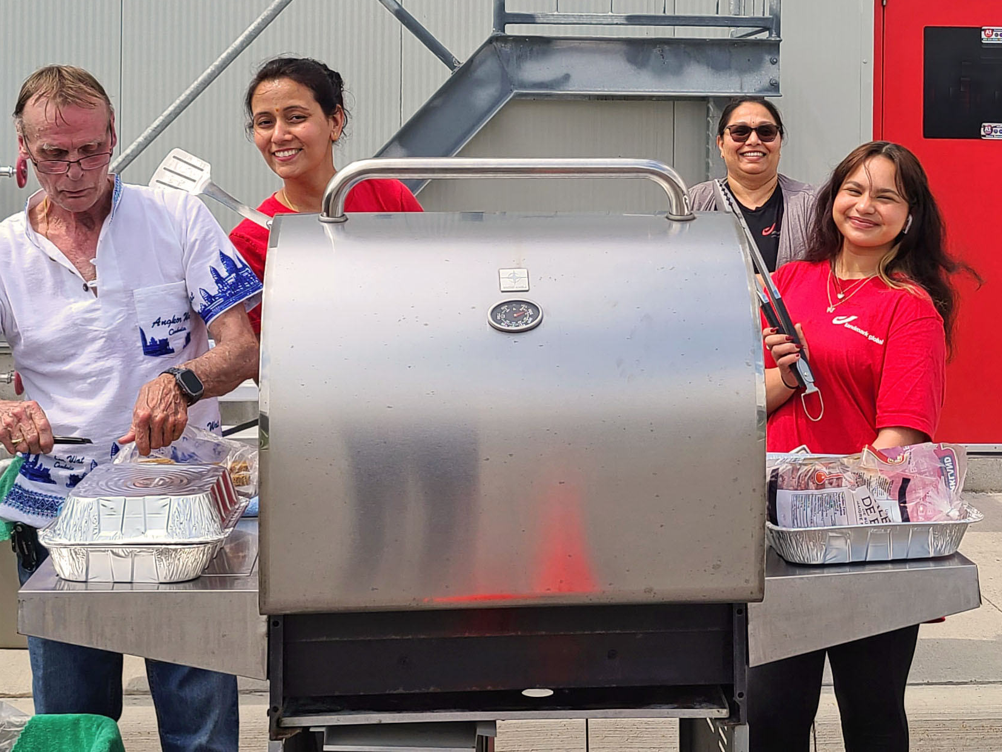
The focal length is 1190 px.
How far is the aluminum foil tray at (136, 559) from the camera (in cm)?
159.5
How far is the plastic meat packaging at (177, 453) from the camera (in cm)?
209.8
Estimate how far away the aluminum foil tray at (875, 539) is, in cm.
171.0
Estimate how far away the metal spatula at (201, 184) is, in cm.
255.7
